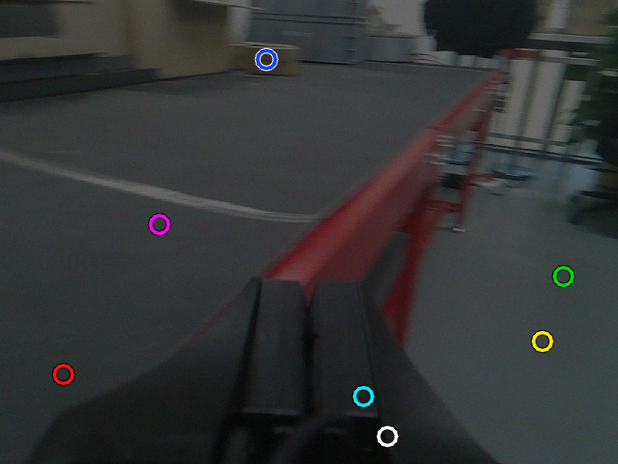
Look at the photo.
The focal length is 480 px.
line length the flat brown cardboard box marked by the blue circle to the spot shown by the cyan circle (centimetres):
186.1
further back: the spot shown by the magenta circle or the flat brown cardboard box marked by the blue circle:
flat brown cardboard box marked by the blue circle
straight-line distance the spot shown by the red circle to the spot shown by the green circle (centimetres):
258.3
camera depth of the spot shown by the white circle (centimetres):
6.7
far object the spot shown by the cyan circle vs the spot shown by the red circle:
spot shown by the red circle
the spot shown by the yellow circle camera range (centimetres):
191.5
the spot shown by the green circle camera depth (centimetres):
239.8
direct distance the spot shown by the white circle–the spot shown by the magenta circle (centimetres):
44.3
